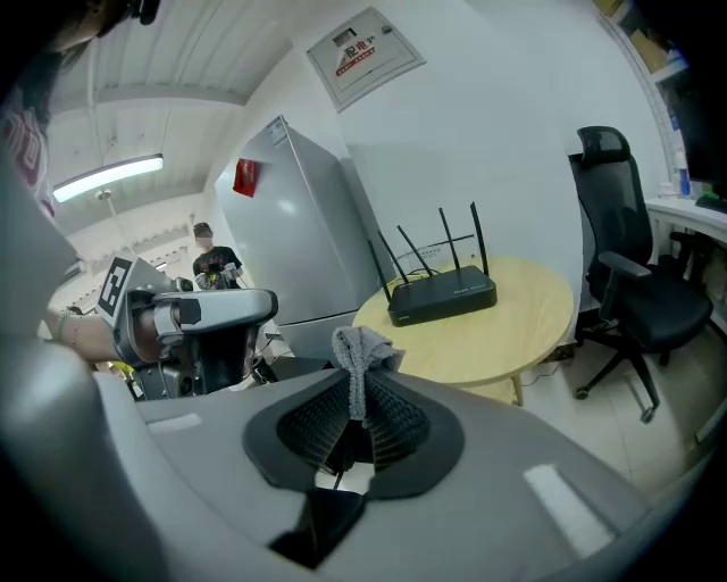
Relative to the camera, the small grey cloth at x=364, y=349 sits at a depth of 10.2 cm.
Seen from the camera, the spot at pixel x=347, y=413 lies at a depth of 9.7 cm.
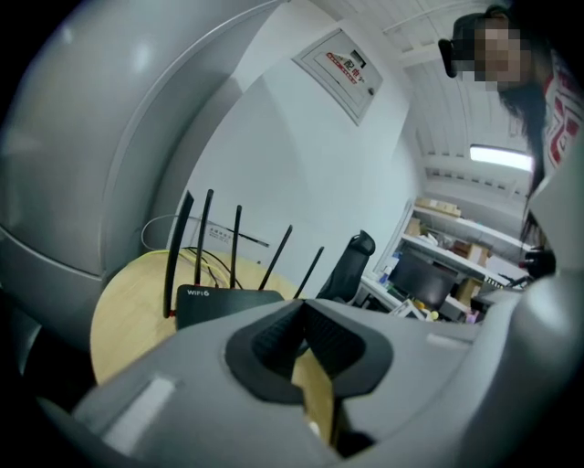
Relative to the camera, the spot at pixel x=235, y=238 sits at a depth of 25.4 cm.
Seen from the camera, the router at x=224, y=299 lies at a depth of 22.9 cm.
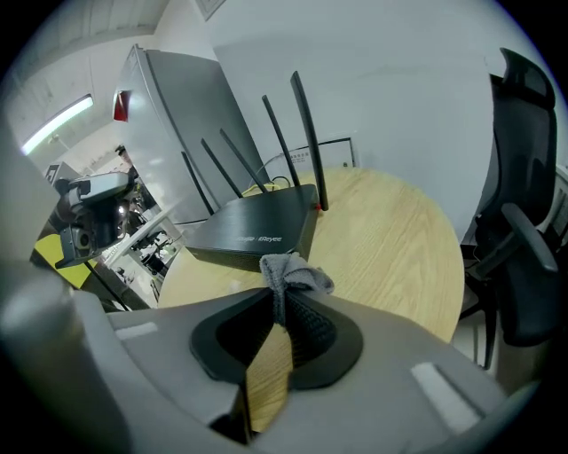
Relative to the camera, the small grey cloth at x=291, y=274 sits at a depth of 10.2 cm.
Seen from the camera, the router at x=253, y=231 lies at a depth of 17.4 cm.
